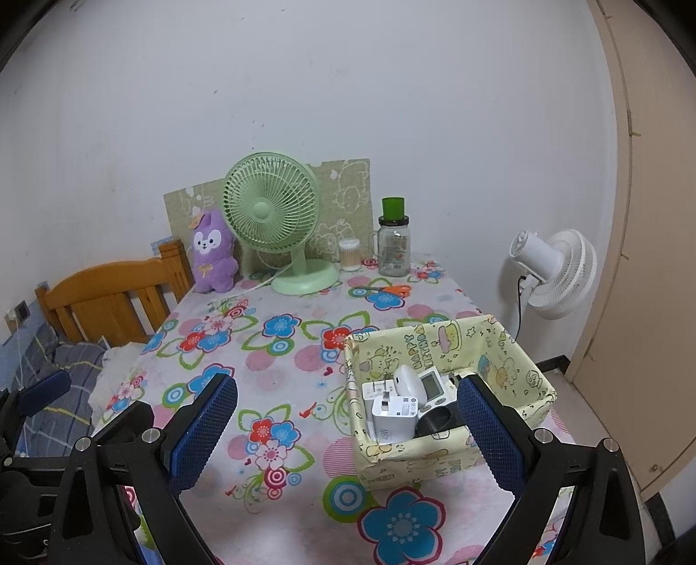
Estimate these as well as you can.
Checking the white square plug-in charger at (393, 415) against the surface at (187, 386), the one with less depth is the white square plug-in charger at (393, 415).
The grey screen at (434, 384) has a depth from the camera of 305 millimeters.
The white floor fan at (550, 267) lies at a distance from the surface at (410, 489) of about 698 millimeters.
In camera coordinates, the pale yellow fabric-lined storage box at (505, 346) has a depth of 279 millimeters.
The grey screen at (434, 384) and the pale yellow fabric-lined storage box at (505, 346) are 97 millimeters apart.
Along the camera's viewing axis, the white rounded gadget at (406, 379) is 280 millimeters out.
